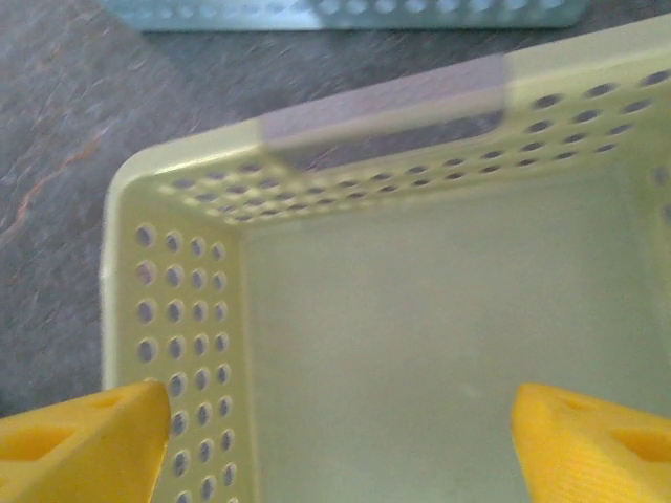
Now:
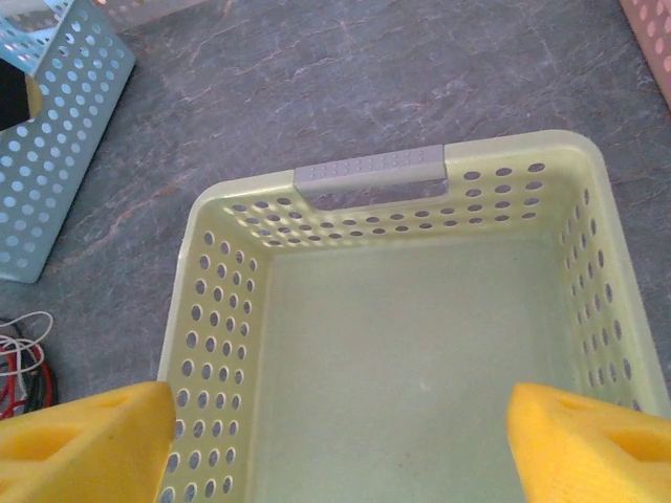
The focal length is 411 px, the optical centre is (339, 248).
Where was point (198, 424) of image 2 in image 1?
[180, 497]
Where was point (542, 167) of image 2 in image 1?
[663, 77]
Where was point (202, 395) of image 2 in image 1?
[178, 455]
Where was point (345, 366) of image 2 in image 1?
[361, 371]
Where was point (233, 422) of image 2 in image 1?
[227, 466]
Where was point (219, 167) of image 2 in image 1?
[148, 112]
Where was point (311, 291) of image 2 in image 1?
[302, 276]
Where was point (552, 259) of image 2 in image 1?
[628, 204]
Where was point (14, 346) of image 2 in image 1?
out of view
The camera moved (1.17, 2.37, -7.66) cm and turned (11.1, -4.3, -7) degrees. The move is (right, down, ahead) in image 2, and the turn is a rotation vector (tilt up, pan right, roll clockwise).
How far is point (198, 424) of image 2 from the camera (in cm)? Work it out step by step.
In image 1: (180, 497)
Lens distortion: small
Corrected for the turn = (180, 497) rotated by (-11.1, 4.3, 7) degrees = (157, 588)
Disparity in y = 588 - 424 = 164 px
Pixels from centre = 588 - 248 = 340 px
Depth = (focal length · move down - pixels from centre · move ahead) / disparity = (411 · 2.37 - 340 · (-7.66)) / 164 = (974.07 - (-2604.4)) / 164 = 3578.47 / 164 = 21.8 cm
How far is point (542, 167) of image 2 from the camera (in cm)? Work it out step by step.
In image 1: (663, 77)
Lens distortion: small
Corrected for the turn = (663, 77) rotated by (-11.1, 4.3, 7) degrees = (712, 198)
Disparity in x = 712 - 542 = 170 px
Pixels from centre = 712 - 339 = 373 px
Depth = (focal length · move right - pixels from centre · move ahead) / disparity = (411 · 1.17 - 373 · (-7.66)) / 170 = (480.87 - (-2857.18)) / 170 = 3338.05 / 170 = 19.6 cm
